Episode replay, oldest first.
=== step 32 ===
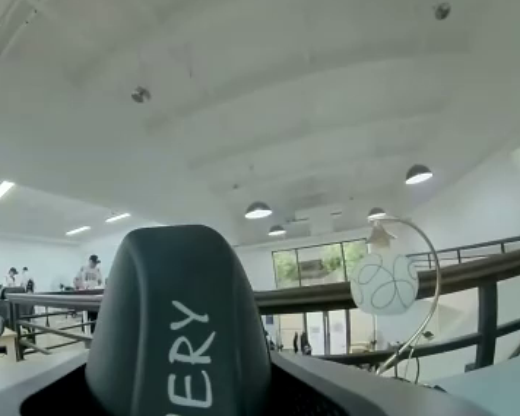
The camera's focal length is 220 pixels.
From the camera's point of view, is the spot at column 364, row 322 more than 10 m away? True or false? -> false
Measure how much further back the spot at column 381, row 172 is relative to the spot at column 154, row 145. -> 2.33 m
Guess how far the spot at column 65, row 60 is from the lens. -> 1.68 m
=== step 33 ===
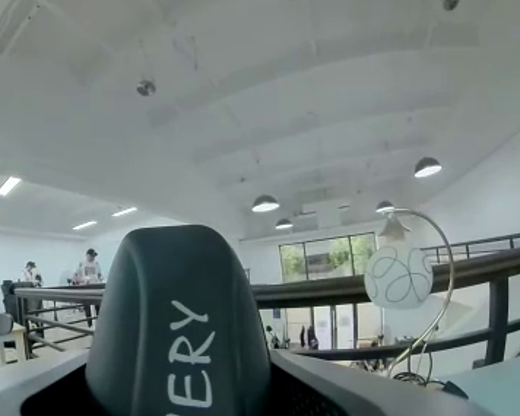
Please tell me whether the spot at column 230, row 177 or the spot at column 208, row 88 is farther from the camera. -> the spot at column 230, row 177
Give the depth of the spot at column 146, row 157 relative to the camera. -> 3.34 m
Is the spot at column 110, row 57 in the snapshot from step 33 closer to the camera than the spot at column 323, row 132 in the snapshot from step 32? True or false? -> true
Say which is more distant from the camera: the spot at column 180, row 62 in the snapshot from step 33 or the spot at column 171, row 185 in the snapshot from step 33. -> the spot at column 171, row 185 in the snapshot from step 33
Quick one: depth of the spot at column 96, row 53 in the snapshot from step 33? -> 1.83 m
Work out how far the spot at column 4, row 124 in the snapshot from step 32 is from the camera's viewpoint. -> 1.20 m
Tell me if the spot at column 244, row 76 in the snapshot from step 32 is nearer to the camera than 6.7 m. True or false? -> true
